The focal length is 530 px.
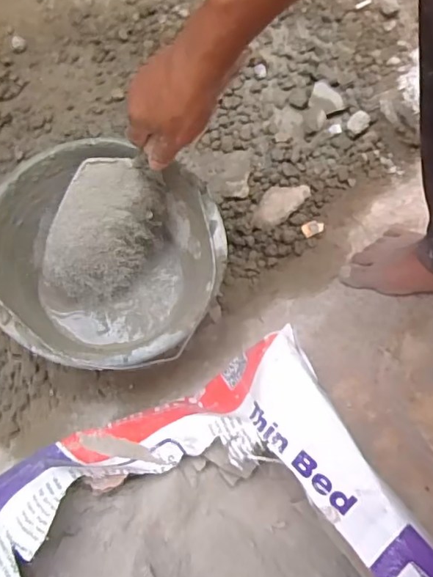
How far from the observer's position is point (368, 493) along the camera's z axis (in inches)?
15.98

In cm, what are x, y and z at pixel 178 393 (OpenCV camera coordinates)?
(-4.3, 11.9, 61.0)

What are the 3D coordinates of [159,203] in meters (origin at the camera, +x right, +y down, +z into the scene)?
(-0.064, -0.096, 0.593)

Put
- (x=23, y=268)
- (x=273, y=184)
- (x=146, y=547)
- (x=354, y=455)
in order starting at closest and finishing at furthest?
1. (x=354, y=455)
2. (x=146, y=547)
3. (x=23, y=268)
4. (x=273, y=184)

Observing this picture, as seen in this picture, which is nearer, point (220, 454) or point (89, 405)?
point (220, 454)

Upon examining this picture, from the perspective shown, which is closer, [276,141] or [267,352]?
[267,352]

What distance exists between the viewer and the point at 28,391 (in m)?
0.62

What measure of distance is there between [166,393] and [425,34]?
0.44 m

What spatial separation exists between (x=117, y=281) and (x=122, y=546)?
0.885 ft

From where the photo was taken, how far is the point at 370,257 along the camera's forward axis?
2.146ft

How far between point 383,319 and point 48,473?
1.297ft

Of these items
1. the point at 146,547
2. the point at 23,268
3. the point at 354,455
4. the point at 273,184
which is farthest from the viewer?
the point at 273,184

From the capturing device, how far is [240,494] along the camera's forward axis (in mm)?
530

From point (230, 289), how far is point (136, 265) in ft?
0.45

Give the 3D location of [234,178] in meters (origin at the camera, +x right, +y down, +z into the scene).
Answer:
(0.025, -0.156, 0.751)

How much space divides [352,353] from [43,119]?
0.53 m

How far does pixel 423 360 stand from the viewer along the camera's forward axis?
603 mm

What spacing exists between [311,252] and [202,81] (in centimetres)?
33.6

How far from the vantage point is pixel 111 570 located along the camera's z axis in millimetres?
494

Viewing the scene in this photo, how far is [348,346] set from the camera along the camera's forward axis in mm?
608

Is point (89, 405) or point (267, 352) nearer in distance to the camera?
point (267, 352)

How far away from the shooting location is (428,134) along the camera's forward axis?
0.43 m

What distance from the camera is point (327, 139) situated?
0.78 meters
